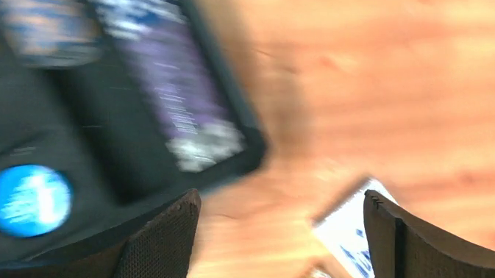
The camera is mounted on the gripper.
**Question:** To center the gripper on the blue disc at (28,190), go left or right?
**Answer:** Left.

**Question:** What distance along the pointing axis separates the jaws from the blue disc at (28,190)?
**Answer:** 4 cm.

